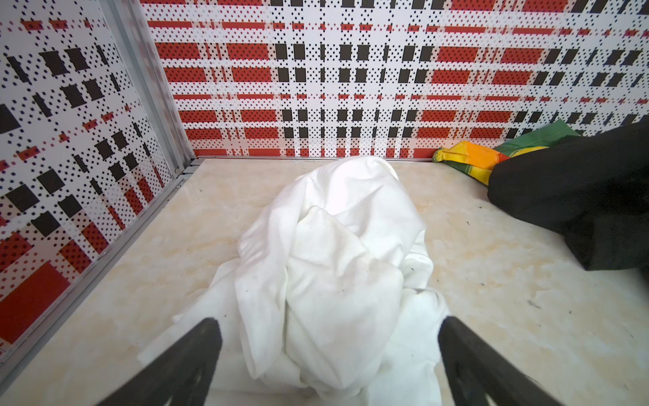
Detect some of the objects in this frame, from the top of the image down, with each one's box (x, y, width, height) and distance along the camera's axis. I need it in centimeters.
- colorful cloth: [432, 120, 148, 65], 39.4 cm
- white cloth: [139, 157, 309, 249], 17.0 cm

